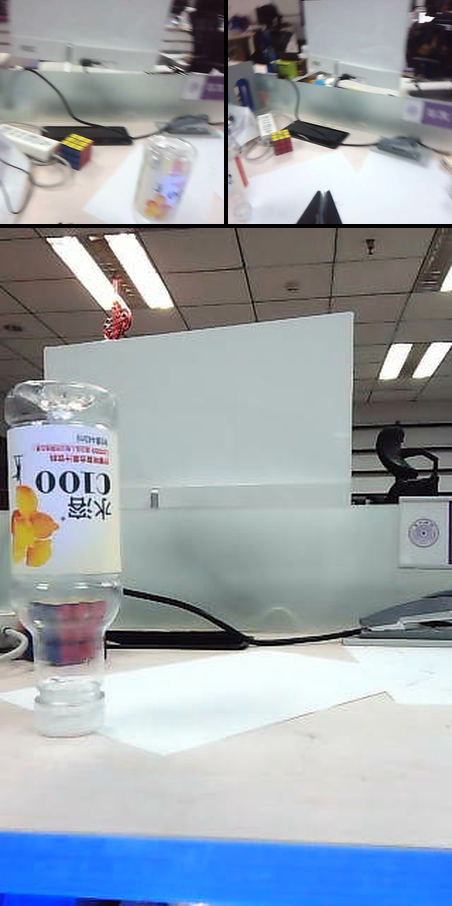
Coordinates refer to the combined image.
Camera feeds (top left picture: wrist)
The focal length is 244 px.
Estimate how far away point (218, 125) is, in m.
0.835
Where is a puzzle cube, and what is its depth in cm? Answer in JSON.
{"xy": [76, 150], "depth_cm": 54.8}
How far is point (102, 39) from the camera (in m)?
0.830
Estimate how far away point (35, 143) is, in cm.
58.3
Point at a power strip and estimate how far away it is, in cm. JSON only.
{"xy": [28, 141], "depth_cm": 59.0}
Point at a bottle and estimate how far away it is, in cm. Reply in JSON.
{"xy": [161, 188], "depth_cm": 31.3}
